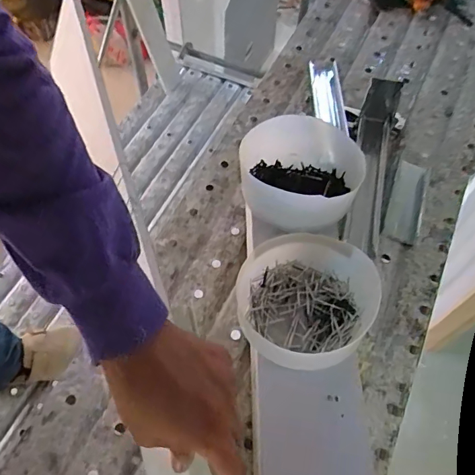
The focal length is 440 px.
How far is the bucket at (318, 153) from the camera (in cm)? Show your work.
Opposite edges: (240, 172), (365, 172)
True size ~ 16.8 cm
Size in pixels = 365 - 240 = 125 px
Distance = focal length * true size / size in pixels = 440 * 16.8 / 125 = 59.1 cm
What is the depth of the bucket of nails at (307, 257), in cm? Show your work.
Opposite edges: (236, 298), (381, 298)
True size ~ 17.2 cm
Size in pixels = 381 - 236 = 145 px
Distance = focal length * true size / size in pixels = 440 * 17.2 / 145 = 52.2 cm
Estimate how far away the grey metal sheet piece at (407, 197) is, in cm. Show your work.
Opposite edges: (415, 165), (398, 242)
True size ~ 11.6 cm
Size in pixels = sqrt((415 - 398)**2 + (242 - 165)**2) = 79 px
Distance = focal length * true size / size in pixels = 440 * 11.6 / 79 = 64.6 cm
